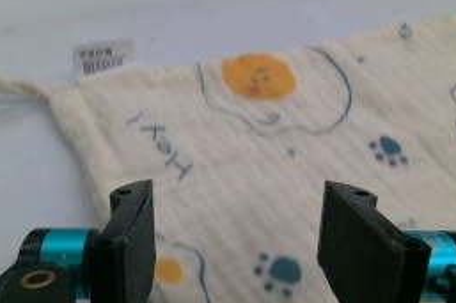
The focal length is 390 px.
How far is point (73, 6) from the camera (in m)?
0.211
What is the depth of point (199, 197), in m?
0.148
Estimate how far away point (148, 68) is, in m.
0.187
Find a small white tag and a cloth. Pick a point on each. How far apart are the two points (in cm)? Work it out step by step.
Small white tag: at (102, 55), depth ≈ 18.9 cm
Cloth: at (416, 110), depth ≈ 19.2 cm
Difference in the image plane ≈ 15.9 cm
Depth difference = 19.2 − 18.9 = 0.3 cm
Total distance = √(difference in the image plane² + depth difference²) = √(15.9² + 0.3²) = 15.9 cm
